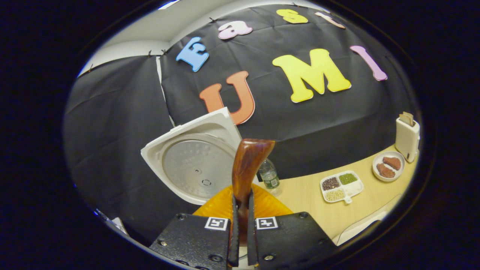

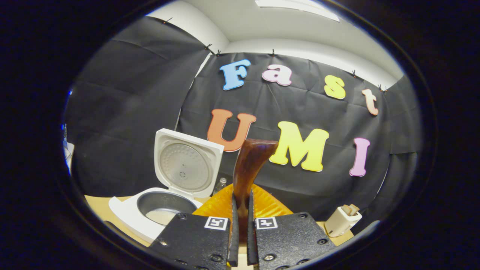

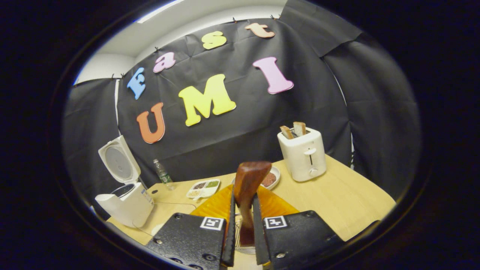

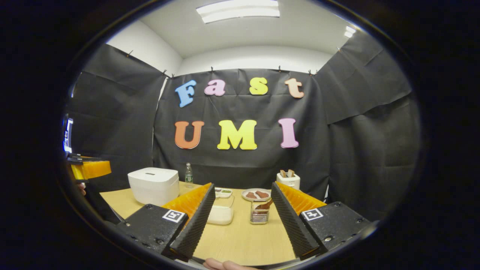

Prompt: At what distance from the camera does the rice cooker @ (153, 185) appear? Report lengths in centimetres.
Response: approx. 37.4 centimetres

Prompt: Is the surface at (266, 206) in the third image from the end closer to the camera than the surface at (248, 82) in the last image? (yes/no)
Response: yes

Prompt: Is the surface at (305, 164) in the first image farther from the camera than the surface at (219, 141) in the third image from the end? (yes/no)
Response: no

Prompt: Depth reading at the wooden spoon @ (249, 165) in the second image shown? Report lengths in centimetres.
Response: approx. 9.8 centimetres

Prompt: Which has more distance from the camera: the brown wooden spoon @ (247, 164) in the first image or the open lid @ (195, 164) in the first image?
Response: the open lid

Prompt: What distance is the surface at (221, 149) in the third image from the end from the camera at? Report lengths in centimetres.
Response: approx. 33.5 centimetres

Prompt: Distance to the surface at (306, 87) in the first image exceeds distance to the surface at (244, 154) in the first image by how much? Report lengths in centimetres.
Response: approx. 36.5 centimetres

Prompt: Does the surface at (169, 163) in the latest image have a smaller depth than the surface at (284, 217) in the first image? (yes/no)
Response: no

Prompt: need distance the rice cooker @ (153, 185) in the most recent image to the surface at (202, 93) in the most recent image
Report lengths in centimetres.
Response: approx. 109.1 centimetres

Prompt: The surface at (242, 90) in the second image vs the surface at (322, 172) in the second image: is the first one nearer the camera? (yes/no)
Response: no

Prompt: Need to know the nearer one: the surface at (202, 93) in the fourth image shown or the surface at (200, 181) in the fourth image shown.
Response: the surface at (200, 181) in the fourth image shown

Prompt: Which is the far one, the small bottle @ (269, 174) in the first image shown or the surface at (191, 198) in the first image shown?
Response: the small bottle @ (269, 174) in the first image shown

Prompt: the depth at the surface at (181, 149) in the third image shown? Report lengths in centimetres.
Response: approx. 73.2 centimetres

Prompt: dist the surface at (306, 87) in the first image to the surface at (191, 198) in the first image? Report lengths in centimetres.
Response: approx. 63.3 centimetres

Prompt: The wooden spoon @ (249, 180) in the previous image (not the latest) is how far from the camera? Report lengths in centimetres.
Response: approx. 9.5 centimetres

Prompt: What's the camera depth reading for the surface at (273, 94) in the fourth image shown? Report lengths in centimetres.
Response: approx. 112.8 centimetres

